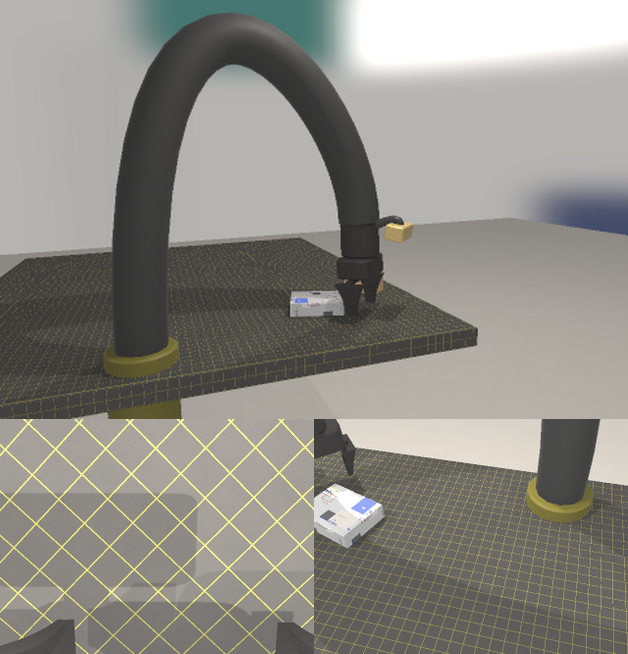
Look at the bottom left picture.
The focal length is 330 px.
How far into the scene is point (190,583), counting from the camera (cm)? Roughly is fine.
Looks like 13 cm.

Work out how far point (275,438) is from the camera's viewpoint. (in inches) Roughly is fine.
Estimated at 5 in.

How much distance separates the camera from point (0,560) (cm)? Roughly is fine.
13 cm from the camera.

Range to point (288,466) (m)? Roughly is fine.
Point (288,466) sits about 0.12 m away.

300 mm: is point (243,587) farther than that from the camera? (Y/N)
N.

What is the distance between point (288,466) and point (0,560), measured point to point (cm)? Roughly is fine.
Just about 12 cm.

